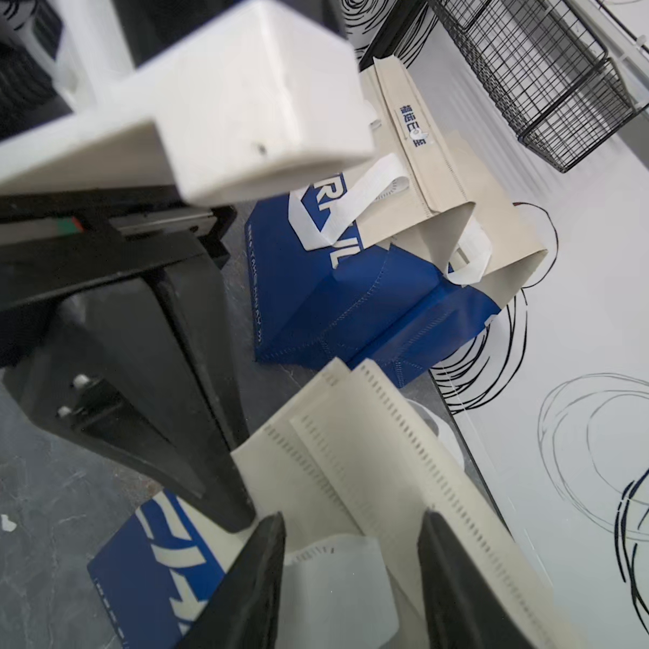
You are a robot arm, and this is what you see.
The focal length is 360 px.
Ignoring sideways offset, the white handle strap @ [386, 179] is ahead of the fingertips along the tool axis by 24 centimetres.
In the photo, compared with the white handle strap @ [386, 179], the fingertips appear lower.
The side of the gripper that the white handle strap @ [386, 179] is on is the right.
